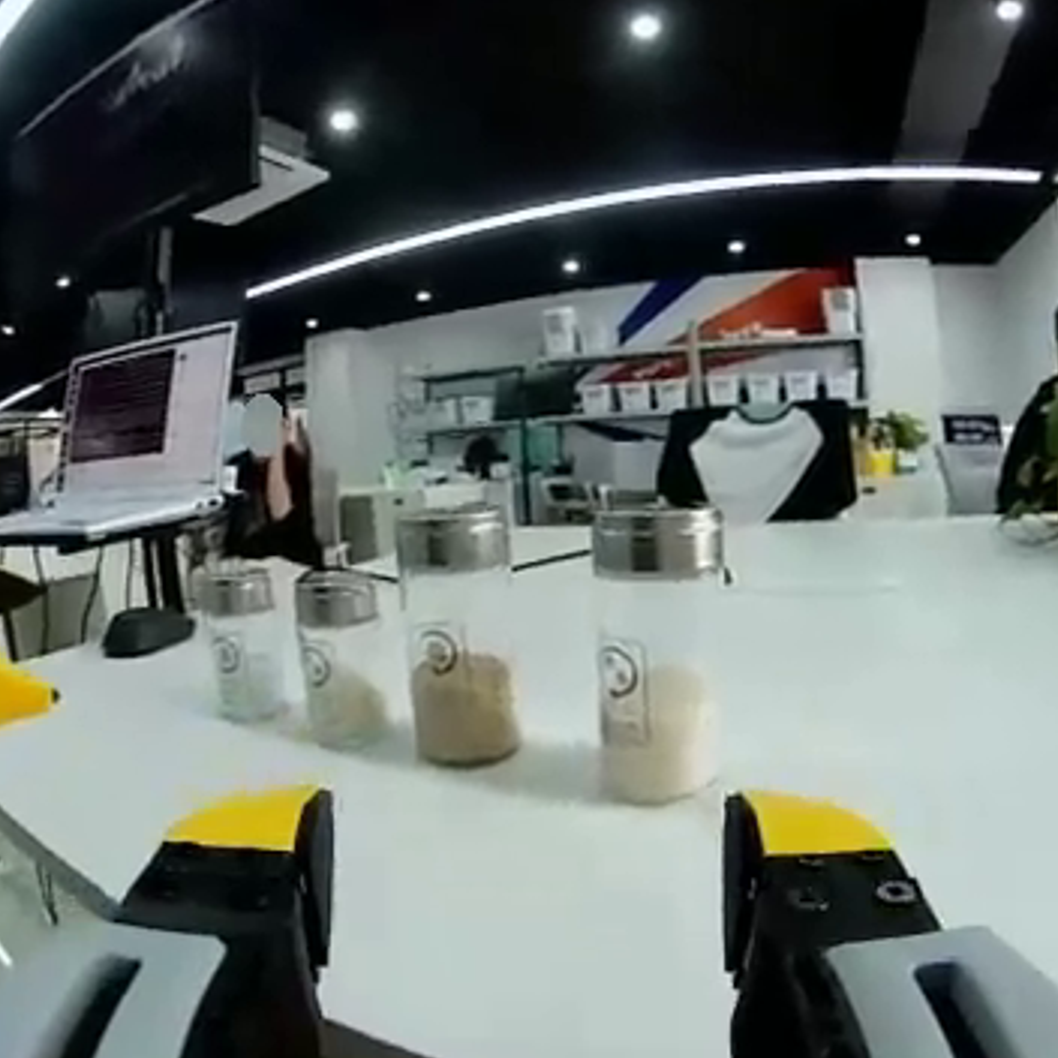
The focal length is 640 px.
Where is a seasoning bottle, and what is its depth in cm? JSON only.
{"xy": [338, 611], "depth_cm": 31.4}
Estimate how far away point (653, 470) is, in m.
4.78
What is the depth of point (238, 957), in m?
0.06
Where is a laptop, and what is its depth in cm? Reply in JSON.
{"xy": [145, 455], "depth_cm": 78.1}
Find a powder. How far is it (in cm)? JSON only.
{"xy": [464, 701], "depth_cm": 28.7}
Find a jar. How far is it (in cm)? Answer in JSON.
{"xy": [659, 557], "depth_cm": 24.0}
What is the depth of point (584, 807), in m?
0.25
